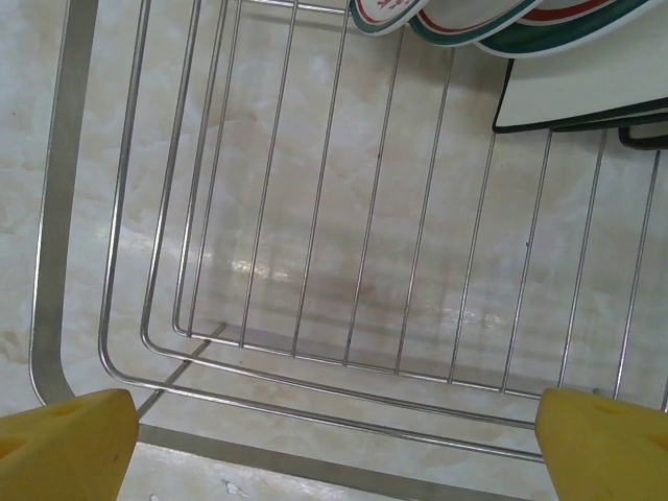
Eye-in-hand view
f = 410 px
Suppose I mirror this picture across its vertical axis. Would the round teal-rimmed plate at column 520, row 41 then appear on the right or left? -> Left
Because of the dish rack at column 478, row 352, which side of the frame is the safe lane, right or left? -> Left
Pushing the round teal-rimmed plate at column 520, row 41 leftward: does that bring it nearer the image centre? -> Yes
From the middle of the image, which direction, right or left, should a sideways sweep go so that it reaches the border having never met the dish rack at column 478, row 352? -> Left
